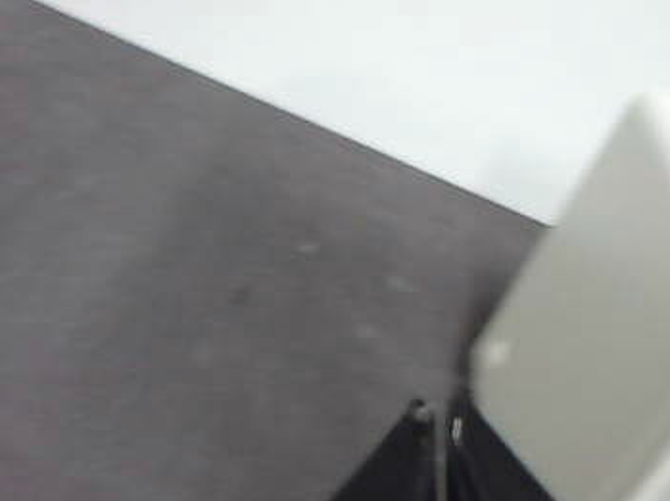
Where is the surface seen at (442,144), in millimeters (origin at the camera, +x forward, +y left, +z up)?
(734, -91, 90)

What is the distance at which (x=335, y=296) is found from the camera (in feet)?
1.764

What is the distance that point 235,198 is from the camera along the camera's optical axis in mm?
590

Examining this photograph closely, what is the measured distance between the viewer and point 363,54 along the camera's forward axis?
0.701 meters

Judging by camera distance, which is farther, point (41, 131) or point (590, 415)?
point (41, 131)

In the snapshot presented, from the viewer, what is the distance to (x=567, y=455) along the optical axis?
1.068 ft

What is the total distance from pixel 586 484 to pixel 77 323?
253 mm

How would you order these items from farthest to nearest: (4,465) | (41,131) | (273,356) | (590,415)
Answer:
(41,131), (273,356), (4,465), (590,415)

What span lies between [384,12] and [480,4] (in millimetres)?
76

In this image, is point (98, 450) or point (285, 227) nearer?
point (98, 450)

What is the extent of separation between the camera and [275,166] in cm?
65.3

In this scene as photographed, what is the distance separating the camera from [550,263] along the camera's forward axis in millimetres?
426

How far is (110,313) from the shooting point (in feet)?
1.472

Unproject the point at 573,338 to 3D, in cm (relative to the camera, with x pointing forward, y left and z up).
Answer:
(36.2, -10.0, -3.8)

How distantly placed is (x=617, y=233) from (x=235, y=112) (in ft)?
1.344

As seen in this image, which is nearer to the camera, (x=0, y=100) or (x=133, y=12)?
(x=0, y=100)

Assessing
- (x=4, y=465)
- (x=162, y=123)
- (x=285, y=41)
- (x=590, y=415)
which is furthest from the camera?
(x=285, y=41)

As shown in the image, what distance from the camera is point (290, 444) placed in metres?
0.420

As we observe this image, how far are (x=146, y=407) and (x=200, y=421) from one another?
0.024 m

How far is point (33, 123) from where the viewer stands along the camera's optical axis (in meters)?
0.570

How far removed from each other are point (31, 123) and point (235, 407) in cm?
25.2

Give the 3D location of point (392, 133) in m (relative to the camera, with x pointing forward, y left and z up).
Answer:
(0.734, -0.048, 0.099)

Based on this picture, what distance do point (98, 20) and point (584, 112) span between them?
1.306ft
